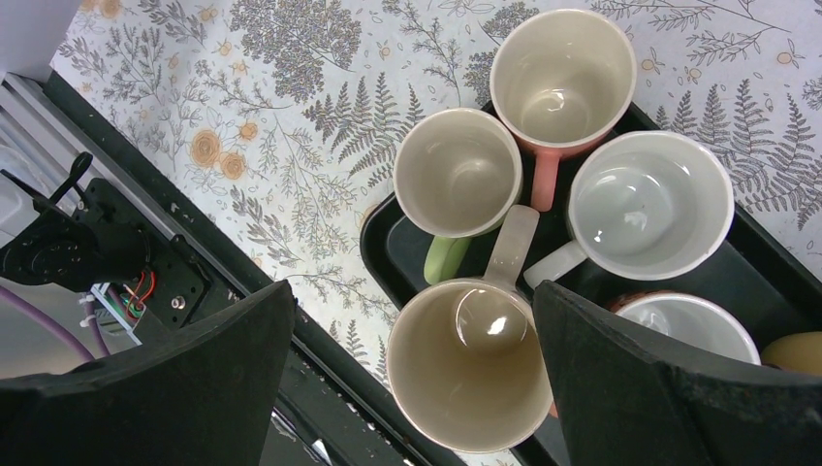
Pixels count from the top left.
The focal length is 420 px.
- If the goal is to get the handle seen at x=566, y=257 nearer the photo's vertical midline, should I tap its left or right side?
- Right
- Which is safer from a crop that removes the bottom part of the photo, the handle or the pink-handled mug seen at x=563, y=68?
- The pink-handled mug
- Reading this image like a line of Arabic text, which would you reach first, the beige mug seen at x=463, y=359 or the white mug seen at x=651, y=189?
- The white mug
- If someone wants the gripper to back off from the handle, which way, left or right, should they move it in the camera's view?
- Left
- Which way, left or right, should you tell someone standing behind the camera and facing the same way to turn so the pink-handled mug seen at x=563, y=68 is straight ahead?
- Right
